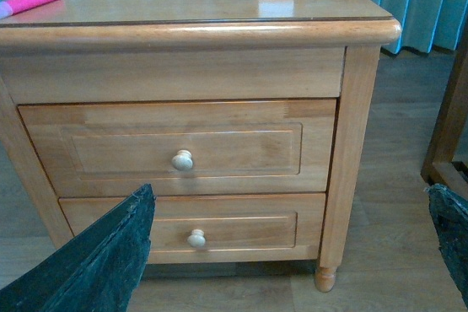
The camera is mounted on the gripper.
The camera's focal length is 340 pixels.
Question: Does the pink marker at (x=13, y=6) come after or before the image centre in a right-to-left scan?
Answer: after

Question: Which half of the photo should I crop off to remove the pink marker at (x=13, y=6), left or right?
Answer: left

Question: A scanner reads this picture one horizontal line at a time, beginning with the top line. Which of the round knob at (x=182, y=162) or the pink marker at (x=13, y=6) does it reach first?
Answer: the pink marker

